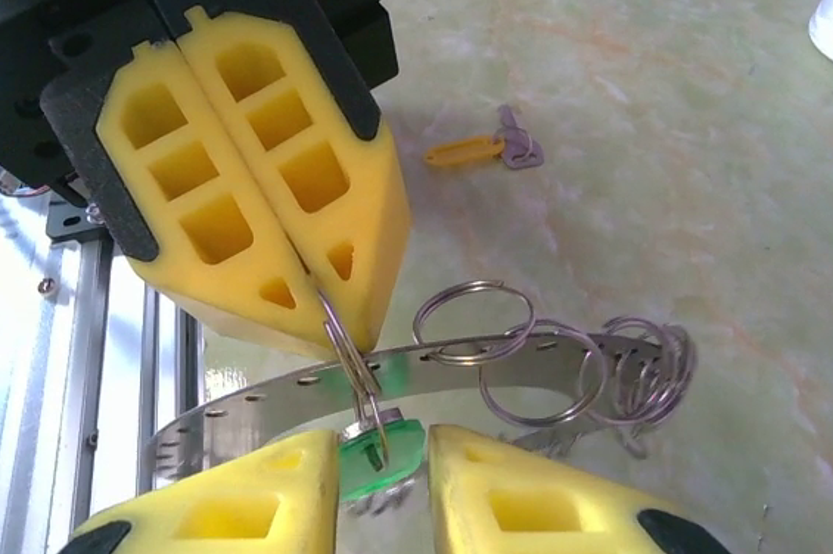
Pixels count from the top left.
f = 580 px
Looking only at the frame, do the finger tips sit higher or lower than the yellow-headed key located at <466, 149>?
lower
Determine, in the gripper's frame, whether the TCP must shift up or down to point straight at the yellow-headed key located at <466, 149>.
down
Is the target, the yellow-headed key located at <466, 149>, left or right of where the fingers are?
right
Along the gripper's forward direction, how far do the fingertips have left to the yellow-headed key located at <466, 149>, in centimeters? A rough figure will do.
27 cm
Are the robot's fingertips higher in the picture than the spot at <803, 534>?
yes
